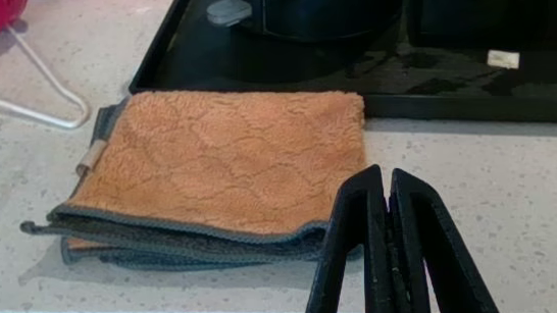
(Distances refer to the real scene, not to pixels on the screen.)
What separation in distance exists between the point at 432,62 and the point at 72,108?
238 millimetres

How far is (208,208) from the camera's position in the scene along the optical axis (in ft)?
1.04

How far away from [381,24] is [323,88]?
0.09m

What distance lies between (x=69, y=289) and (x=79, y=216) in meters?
0.03

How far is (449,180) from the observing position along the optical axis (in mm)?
362

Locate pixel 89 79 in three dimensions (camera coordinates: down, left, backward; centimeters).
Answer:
(-5.0, 12.4, -46.1)

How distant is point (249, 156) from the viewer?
0.35m

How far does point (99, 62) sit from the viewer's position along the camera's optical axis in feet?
1.57

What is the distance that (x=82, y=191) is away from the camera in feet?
1.09

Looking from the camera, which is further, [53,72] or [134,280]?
[53,72]

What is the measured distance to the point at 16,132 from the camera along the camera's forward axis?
1.350 feet

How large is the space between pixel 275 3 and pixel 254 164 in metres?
0.17

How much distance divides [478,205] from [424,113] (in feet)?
0.27

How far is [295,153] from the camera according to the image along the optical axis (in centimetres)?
35.1

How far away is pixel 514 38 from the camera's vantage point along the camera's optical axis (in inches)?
18.95

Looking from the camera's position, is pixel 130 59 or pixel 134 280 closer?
pixel 134 280

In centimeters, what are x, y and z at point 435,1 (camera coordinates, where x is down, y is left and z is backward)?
(-10.7, -11.1, -47.5)

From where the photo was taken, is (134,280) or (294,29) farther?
(294,29)

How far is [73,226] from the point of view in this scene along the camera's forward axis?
0.31m

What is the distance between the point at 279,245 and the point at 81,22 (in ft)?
1.00

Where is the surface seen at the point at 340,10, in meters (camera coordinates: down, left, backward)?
(-0.099, -0.044, -0.473)
